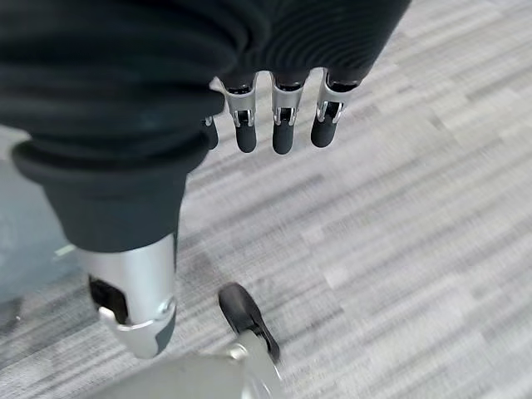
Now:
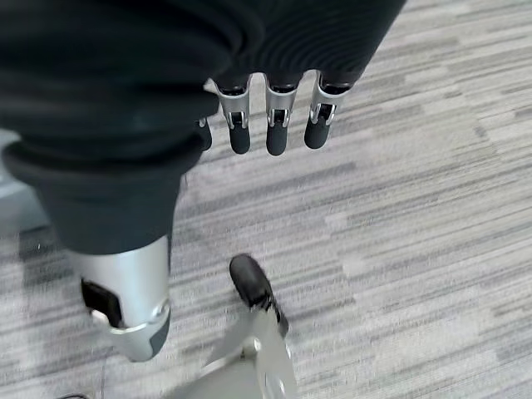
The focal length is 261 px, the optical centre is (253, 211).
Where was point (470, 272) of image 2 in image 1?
[445, 260]
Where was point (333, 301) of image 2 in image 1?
[322, 314]
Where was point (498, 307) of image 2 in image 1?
[476, 288]
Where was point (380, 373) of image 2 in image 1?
[377, 374]
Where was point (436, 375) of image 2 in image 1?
[430, 364]
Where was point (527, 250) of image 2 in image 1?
[496, 229]
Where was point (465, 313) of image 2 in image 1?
[446, 301]
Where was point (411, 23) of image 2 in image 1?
hidden
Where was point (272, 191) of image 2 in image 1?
[245, 216]
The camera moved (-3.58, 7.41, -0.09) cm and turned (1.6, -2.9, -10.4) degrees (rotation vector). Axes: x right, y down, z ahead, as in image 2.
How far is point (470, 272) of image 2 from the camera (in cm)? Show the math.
Same point in image 1: (445, 260)
Lens distortion: small
Corrected for the turn = (445, 260) rotated by (-1.6, 2.9, 10.4) degrees = (454, 306)
Shift in y = 306 - 272 = 34 px
Pixels from centre = 306 - 211 = 95 px
Depth = (focal length · move down - pixels from centre · move ahead) / shift = (261 · 7.41 - 95 · (-0.09)) / 34 = (1934.01 - (-8.55)) / 34 = 1942.56 / 34 = 57.1 cm
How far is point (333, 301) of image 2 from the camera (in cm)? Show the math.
Same point in image 1: (322, 314)
Lens distortion: small
Corrected for the turn = (322, 314) rotated by (-1.6, 2.9, 10.4) degrees = (316, 336)
Shift in y = 336 - 301 = 35 px
Pixels from centre = 336 - 211 = 125 px
Depth = (focal length · move down - pixels from centre · move ahead) / shift = (261 · 7.41 - 125 · (-0.09)) / 35 = (1934.01 - (-11.25)) / 35 = 1945.26 / 35 = 55.6 cm
